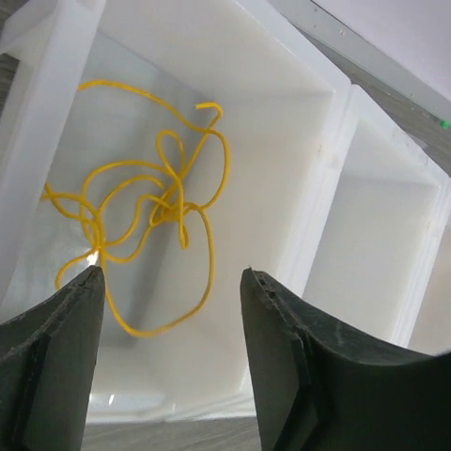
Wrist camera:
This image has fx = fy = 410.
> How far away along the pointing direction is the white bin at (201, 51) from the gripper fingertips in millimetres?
Along the gripper's pointing direction, the white bin at (201, 51) lies ahead of the fingertips by 79 millimetres.
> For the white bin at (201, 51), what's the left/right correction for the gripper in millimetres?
The lateral shift required before the jaws line up with the white bin at (201, 51) is 10 millimetres right.
